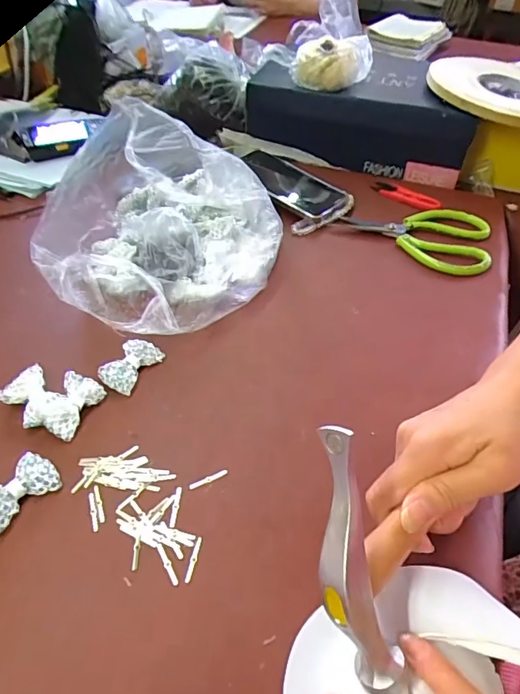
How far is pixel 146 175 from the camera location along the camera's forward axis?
48.2cm

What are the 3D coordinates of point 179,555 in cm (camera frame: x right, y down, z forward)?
(-5.4, 14.0, 32.2)

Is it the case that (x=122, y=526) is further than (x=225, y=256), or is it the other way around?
(x=225, y=256)

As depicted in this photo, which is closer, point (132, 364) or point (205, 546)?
point (205, 546)

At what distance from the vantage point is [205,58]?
2.421 feet

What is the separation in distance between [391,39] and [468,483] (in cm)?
123.8

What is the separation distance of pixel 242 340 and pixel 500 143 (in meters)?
0.468

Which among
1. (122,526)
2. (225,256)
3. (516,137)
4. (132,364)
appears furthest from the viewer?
(516,137)

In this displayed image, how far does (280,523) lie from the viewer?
0.338 m

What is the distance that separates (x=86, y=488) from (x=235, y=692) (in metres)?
0.168

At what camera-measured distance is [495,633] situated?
27.0 cm

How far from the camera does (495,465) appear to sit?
0.895 feet

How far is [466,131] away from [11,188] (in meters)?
0.612

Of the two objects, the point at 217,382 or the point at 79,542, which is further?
the point at 217,382

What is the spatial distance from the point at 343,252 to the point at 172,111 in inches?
16.26

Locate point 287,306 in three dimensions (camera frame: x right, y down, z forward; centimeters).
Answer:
(2.8, -4.2, 50.0)

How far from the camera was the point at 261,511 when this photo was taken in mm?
347

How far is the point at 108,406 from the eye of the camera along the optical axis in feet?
1.330

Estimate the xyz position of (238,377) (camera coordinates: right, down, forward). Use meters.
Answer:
(-0.020, 0.028, 0.437)

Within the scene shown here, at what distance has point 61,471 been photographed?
36.2 cm

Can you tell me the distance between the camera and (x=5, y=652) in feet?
0.928

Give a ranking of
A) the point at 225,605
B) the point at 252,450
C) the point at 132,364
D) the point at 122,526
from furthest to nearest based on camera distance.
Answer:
the point at 132,364, the point at 252,450, the point at 122,526, the point at 225,605

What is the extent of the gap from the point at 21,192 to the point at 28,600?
0.542 meters
